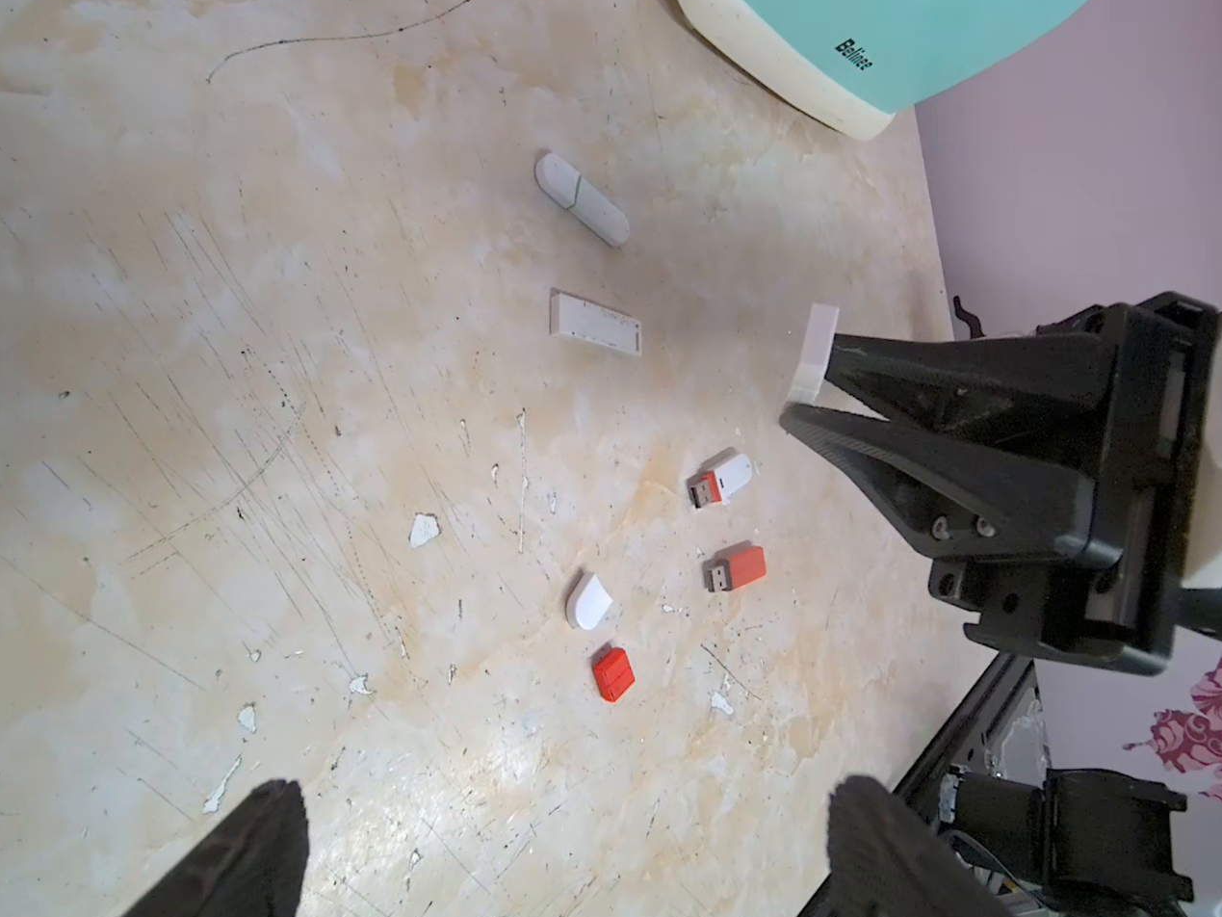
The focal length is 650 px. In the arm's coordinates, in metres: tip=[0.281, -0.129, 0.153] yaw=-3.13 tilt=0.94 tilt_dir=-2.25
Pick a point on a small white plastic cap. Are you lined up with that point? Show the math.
Small white plastic cap: pixel (587, 603)
Where the gripper would land if it went straight down: (260, 703)
Error right in the picture ≈ 0.135 m
Error up in the picture ≈ 0.027 m
Picture right, in the arm's axes = (cos(yaw), sin(yaw)) = (cos(-3.13), sin(-3.13)) = (-1.000, -0.012)
Picture up, in the arm's axes = (-sin(yaw), cos(yaw)) = (0.012, -1.000)
Move = error right × picture right + error up × picture up = 0.135 × (-1.000, -0.012) + 0.027 × (0.012, -1.000) = (-0.135, -0.029) m
New position = tip + move = (0.281, -0.129) + (-0.135, -0.029) = (0.146, -0.158) m
Length of the move = √((-0.135)² + (-0.029)²) = 0.138 m
Lined up (within 0.02 m)? 0.138 ≥ 0.02, so no
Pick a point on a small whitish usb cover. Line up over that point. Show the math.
Small whitish usb cover: pixel (722, 479)
Where the gripper would land if it went straight down: (260, 703)
Error right in the picture ≈ 0.240 m
Error up in the picture ≈ 0.090 m
Picture right, in the arm's axes = (cos(yaw), sin(yaw)) = (cos(-3.13), sin(-3.13)) = (-1.000, -0.012)
Picture up, in the arm's axes = (-sin(yaw), cos(yaw)) = (0.012, -1.000)
Move = error right × picture right + error up × picture up = 0.240 × (-1.000, -0.012) + 0.090 × (0.012, -1.000) = (-0.239, -0.093) m
New position = tip + move = (0.281, -0.129) + (-0.239, -0.093) = (0.042, -0.222) m
Length of the move = √((-0.239)² + (-0.093)²) = 0.256 m
Lined up already (within 0.02 m)? 0.256 ≥ 0.02, so no
